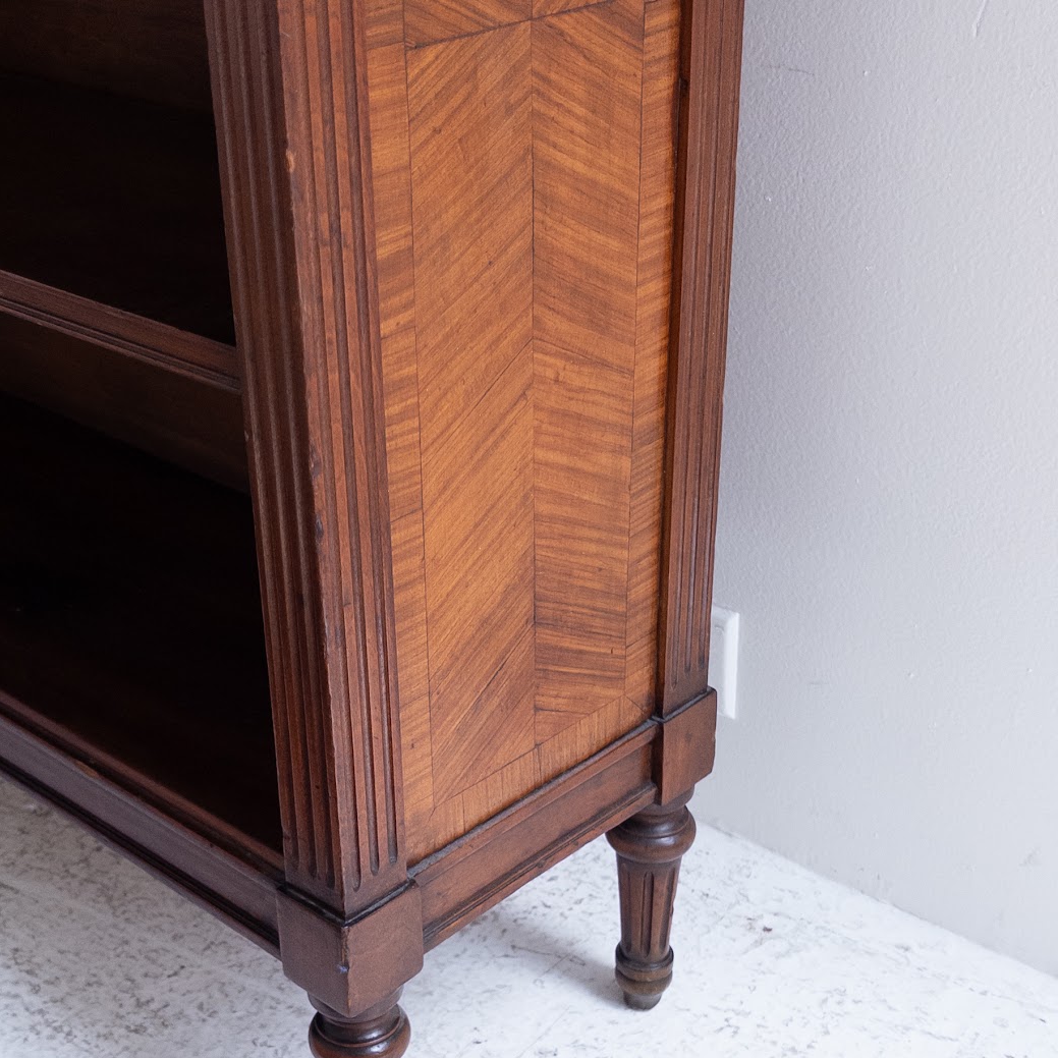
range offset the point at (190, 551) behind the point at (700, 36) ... 0.52 m
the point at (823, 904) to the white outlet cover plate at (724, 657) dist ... 0.25 m
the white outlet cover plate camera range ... 2.31 m
